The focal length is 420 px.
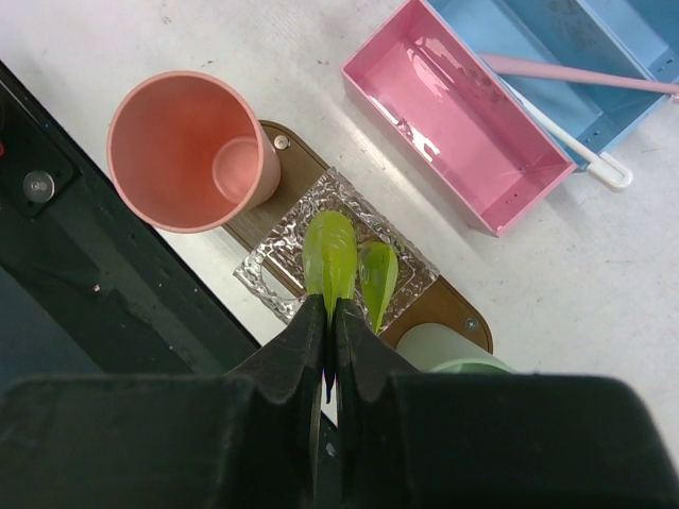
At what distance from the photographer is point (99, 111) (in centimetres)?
38.1

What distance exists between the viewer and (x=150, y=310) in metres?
0.40

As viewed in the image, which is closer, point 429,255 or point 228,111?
point 228,111

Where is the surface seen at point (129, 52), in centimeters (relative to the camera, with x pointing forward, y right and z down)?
(37.3, -19.1, -18.3)

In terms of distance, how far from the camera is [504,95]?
0.30 meters

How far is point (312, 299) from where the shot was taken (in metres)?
0.14

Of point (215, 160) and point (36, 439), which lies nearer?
point (36, 439)

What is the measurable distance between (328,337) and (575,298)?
1.098 feet

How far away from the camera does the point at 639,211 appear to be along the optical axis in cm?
36.6

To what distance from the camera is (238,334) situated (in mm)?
399

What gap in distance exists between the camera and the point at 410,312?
0.36 m

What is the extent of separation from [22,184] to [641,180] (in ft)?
1.84

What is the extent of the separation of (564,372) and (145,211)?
378 millimetres

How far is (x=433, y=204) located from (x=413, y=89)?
10.1 centimetres

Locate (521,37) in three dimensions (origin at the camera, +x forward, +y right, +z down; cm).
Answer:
(35.0, 15.3, -18.3)

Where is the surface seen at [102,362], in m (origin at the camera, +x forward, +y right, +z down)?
(0.407, -0.233, 0.107)

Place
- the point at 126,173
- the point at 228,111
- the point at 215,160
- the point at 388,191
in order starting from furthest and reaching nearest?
the point at 388,191 → the point at 215,160 → the point at 228,111 → the point at 126,173

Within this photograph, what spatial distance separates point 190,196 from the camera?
29.3 centimetres

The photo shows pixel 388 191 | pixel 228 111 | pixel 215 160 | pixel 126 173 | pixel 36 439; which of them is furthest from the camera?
pixel 388 191

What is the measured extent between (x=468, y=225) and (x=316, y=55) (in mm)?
202

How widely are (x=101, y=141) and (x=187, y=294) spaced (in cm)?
16.3

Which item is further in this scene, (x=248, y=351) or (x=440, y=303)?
(x=248, y=351)

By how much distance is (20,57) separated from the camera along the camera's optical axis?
37.9 cm
